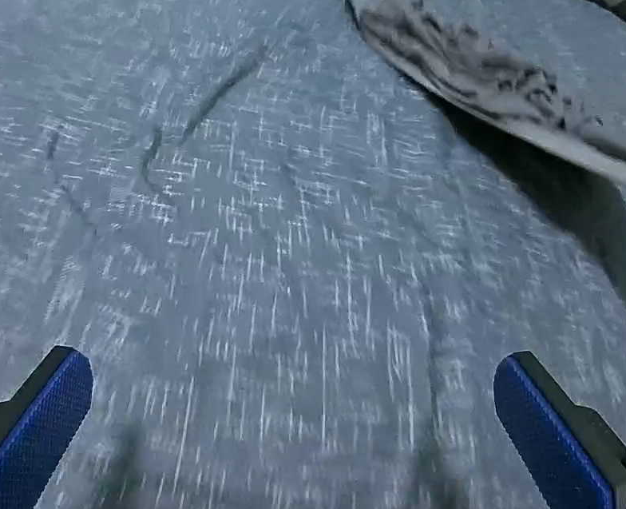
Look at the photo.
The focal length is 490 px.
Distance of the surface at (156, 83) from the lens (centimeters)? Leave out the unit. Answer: 26.1
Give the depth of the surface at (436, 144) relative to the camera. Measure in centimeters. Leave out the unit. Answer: 29.3
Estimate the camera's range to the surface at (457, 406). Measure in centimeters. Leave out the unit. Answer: 18.9
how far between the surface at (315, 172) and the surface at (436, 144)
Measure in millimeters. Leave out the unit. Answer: 91
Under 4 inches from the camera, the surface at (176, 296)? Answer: no
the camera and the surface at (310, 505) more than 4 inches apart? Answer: yes
